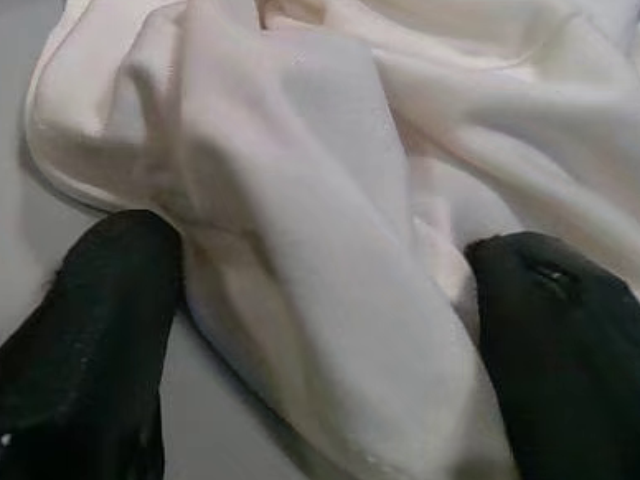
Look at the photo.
[request] What's the depth of the spot at pixel (162, 177) in this frame? [cm]
[reply] The depth is 10 centimeters.
[request] For this image, determine the depth of the spot at pixel (66, 134). [cm]
[reply] The camera is 11 centimeters from the spot at pixel (66, 134).
[request] camera to the spot at pixel (198, 334) distance pls
[cm]
[reply] Roughly 11 centimeters from the viewpoint.
